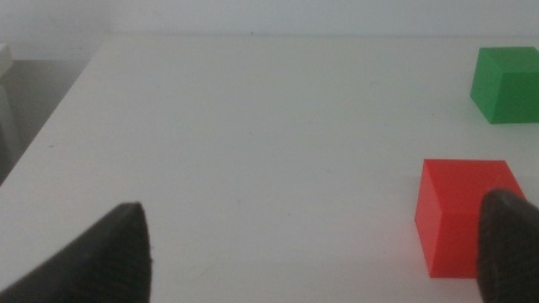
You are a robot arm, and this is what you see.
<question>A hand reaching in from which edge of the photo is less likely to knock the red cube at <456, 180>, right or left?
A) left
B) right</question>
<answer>A</answer>
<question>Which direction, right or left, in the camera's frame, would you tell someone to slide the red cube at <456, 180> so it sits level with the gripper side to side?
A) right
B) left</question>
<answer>B</answer>
